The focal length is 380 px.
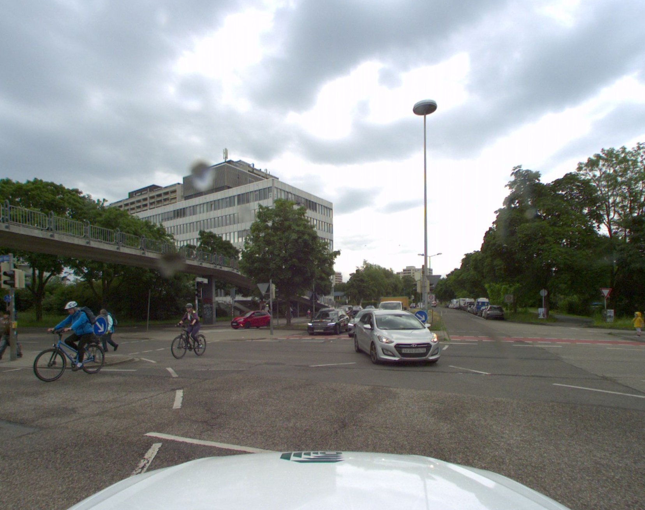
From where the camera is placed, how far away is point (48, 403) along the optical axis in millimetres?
5798

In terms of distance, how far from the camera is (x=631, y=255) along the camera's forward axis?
29.4 m

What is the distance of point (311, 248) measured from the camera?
25654 mm

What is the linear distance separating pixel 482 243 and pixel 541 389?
125 feet

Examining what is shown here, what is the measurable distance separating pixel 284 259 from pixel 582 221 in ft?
87.4

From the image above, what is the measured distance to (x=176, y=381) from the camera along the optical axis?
25.4ft

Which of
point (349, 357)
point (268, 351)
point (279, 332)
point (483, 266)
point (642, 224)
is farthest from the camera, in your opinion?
point (483, 266)

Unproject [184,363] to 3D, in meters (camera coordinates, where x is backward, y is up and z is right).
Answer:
(-10.40, -3.07, -4.00)

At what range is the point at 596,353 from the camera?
481 inches

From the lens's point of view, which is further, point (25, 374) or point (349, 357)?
point (349, 357)

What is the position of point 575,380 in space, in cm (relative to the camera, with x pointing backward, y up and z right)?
(-771, -255, 517)

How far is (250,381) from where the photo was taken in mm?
7567

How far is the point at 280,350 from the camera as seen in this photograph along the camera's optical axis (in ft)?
44.7

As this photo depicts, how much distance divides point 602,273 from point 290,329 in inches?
1029

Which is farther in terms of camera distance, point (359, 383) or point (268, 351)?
point (268, 351)

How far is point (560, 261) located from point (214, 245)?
3681 cm

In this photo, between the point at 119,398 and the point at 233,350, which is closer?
the point at 119,398

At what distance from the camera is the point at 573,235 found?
32749mm

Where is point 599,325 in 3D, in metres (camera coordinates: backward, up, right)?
(-27.26, -5.06, 19.51)

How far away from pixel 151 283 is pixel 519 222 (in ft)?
114

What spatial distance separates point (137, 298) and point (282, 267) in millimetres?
23903

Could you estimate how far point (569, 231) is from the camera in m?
33.3

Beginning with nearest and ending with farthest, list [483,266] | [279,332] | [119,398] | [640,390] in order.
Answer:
[119,398], [640,390], [279,332], [483,266]
